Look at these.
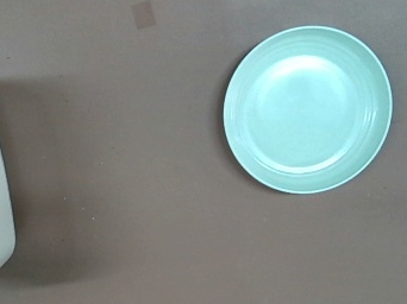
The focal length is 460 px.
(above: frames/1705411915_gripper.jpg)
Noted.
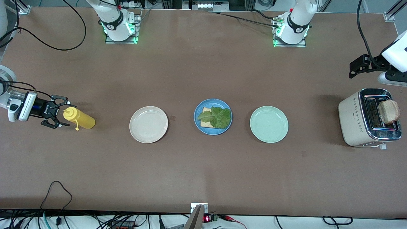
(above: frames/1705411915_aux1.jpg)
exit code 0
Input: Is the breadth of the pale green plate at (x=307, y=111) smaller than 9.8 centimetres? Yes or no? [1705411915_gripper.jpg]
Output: no
